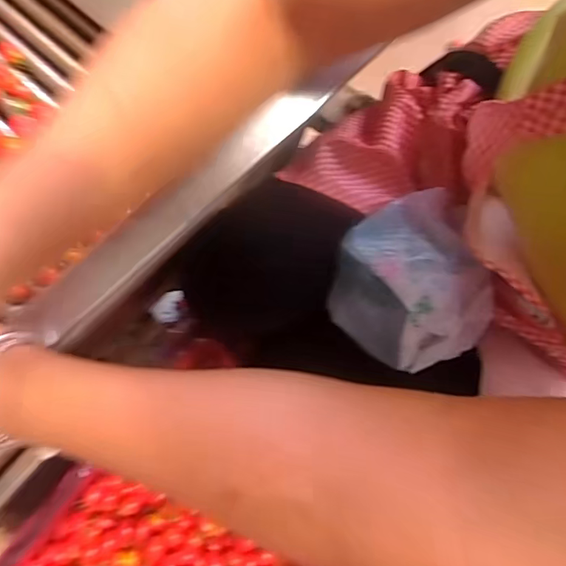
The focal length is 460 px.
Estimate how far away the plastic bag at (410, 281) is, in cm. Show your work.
Edges: (377, 209), (454, 359)
Real size ≈ 13.5 cm
Size in pixels = sqrt((454 - 377)^2 + (359 - 209)^2) = 169 px
Depth = focal length * real size / size in pixels = 460 * 13.5 / 169 = 36.7 cm
